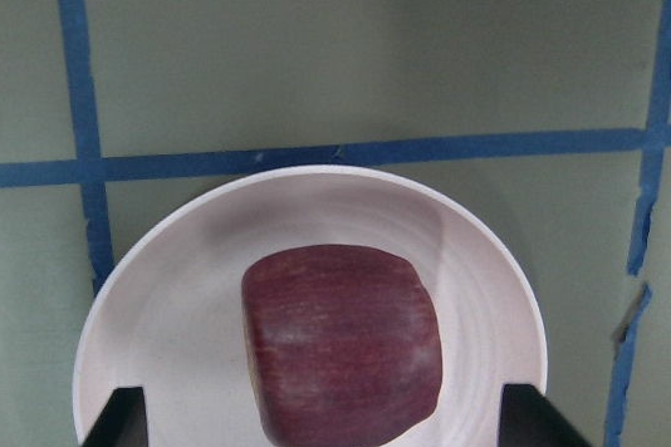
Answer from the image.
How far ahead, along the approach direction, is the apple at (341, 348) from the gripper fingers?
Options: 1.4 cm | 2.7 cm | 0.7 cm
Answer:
2.7 cm
